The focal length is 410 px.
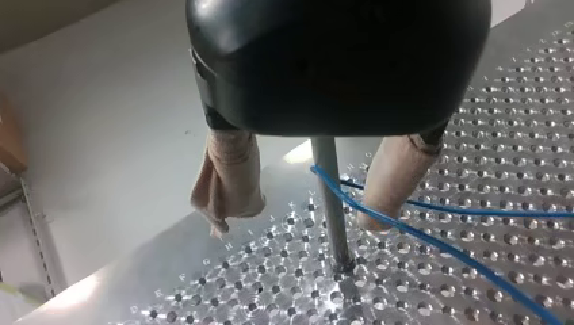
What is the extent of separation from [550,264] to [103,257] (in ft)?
3.712

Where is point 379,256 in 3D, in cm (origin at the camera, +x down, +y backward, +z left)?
(5.8, -29.2, -6.2)

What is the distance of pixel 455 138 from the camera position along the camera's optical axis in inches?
13.60

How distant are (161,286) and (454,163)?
246 millimetres

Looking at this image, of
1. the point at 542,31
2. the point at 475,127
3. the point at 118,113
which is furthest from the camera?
the point at 118,113

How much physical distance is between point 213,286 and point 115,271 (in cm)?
8.3

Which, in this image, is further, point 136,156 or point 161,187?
point 136,156

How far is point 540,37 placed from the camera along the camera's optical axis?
40.7 centimetres

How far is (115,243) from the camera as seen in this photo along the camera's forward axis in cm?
117.2

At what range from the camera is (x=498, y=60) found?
0.397m

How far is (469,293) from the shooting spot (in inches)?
10.49

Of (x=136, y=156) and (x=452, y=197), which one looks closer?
(x=452, y=197)

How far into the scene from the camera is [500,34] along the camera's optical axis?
421mm

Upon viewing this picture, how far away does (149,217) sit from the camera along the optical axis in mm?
1211

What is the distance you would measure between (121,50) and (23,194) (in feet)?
2.539

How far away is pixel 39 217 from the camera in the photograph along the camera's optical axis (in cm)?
128.0

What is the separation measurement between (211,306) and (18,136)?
1.581 m

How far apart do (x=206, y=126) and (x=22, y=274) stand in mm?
694

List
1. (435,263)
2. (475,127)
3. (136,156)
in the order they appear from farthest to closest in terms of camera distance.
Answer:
(136,156) → (475,127) → (435,263)

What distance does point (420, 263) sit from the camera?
0.932ft

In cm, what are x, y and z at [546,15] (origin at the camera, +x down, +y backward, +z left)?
(-16.6, -42.7, -26.4)

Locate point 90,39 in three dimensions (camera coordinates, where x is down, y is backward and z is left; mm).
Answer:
(-628, -1916, 935)

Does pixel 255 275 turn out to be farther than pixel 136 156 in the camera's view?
No
